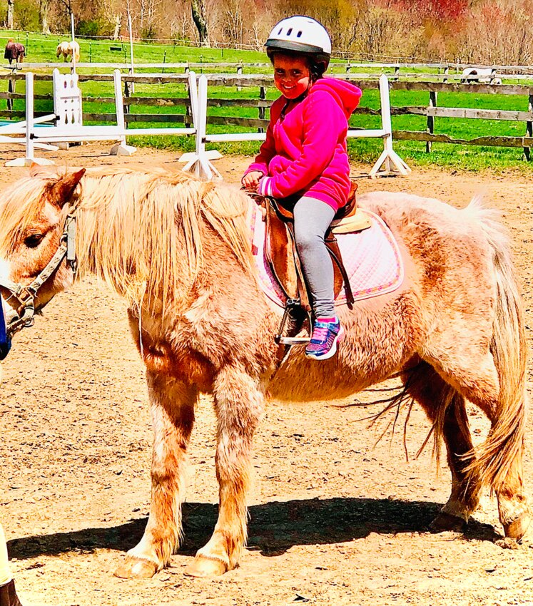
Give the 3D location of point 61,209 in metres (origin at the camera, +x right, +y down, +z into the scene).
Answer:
(-0.84, -0.38, 3.49)

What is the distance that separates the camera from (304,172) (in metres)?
3.64

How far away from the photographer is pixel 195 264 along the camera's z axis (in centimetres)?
362

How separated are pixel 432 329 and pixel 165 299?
4.25ft

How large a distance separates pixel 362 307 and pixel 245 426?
779 mm

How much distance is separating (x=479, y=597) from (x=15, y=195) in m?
2.48

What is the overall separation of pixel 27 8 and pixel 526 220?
185 ft

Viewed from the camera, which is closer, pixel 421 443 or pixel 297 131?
pixel 297 131

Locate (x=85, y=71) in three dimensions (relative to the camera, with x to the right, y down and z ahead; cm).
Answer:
(-805, -1032, 3791)

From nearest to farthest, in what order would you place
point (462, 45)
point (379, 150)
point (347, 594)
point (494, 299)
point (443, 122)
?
point (347, 594)
point (494, 299)
point (379, 150)
point (443, 122)
point (462, 45)

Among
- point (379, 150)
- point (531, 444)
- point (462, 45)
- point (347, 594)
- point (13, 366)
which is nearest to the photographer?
point (347, 594)

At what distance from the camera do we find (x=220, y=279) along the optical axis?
143 inches

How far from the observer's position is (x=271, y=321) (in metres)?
3.69

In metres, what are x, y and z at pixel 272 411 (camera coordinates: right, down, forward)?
(0.04, 0.74, 5.84)

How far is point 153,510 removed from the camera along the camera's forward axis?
379 cm

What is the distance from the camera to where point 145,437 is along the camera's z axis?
537 centimetres

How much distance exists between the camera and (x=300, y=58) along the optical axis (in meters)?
3.70

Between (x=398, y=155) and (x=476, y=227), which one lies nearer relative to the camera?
(x=476, y=227)

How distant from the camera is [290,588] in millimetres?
3539

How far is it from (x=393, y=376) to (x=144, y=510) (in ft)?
4.84

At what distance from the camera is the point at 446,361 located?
4.04 meters

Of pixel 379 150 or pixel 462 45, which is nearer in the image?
pixel 379 150

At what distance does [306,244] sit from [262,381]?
2.09 ft
